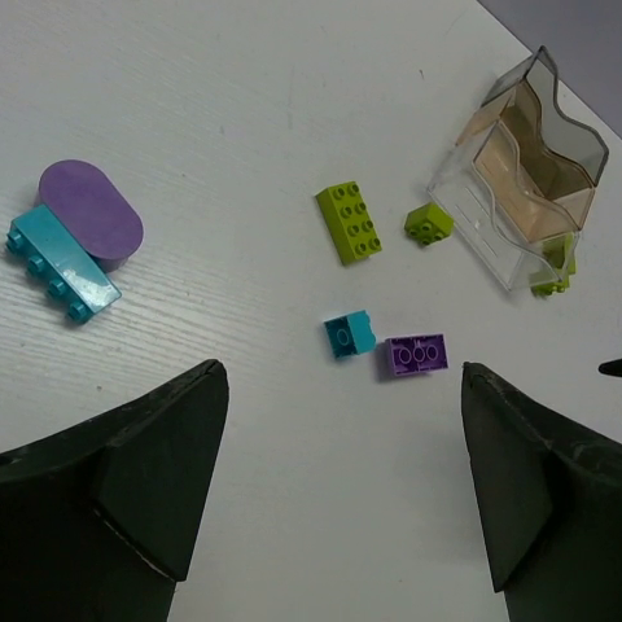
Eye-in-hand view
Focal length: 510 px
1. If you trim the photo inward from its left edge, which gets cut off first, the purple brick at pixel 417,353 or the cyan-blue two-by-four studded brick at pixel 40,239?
The cyan-blue two-by-four studded brick.
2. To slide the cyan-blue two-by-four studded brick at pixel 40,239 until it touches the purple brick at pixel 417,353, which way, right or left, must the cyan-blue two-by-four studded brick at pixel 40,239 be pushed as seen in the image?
Right.
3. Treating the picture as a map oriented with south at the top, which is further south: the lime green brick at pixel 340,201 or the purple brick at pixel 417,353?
The lime green brick.
